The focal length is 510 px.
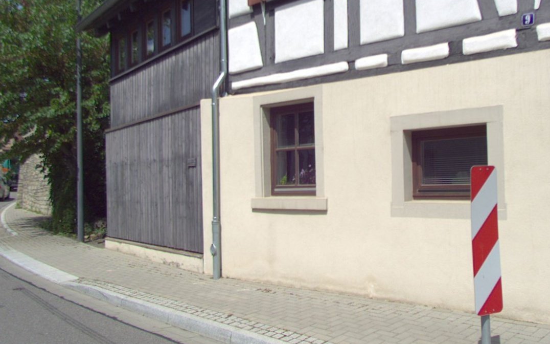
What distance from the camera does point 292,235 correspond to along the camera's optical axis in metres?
6.47

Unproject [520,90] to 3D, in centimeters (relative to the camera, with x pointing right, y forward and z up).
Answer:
(225, 456, 72)

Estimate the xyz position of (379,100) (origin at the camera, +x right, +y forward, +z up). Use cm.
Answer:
(116, 558, 76)

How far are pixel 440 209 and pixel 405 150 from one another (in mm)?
718

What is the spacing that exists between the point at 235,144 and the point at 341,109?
5.98ft

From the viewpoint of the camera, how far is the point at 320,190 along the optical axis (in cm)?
612

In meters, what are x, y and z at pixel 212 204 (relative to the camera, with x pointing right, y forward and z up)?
(-0.86, 7.21, -0.44)

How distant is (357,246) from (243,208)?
1905mm

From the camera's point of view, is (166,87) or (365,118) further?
(166,87)

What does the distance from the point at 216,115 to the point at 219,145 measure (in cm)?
41

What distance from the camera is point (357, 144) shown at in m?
5.75

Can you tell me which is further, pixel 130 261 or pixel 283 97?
pixel 130 261

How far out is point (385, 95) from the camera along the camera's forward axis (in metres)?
5.53

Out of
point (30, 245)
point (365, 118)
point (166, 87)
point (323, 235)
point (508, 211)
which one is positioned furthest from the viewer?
point (30, 245)

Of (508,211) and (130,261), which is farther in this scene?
(130,261)

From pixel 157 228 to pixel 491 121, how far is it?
240 inches

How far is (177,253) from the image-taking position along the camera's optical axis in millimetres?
8403

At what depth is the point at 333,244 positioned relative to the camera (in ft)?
19.6

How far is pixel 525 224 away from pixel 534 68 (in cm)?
137

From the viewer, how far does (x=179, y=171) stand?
326 inches

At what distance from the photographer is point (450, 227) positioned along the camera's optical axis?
4.97 meters

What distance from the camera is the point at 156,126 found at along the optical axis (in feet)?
29.6

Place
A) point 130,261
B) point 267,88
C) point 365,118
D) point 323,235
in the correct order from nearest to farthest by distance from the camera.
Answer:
1. point 365,118
2. point 323,235
3. point 267,88
4. point 130,261
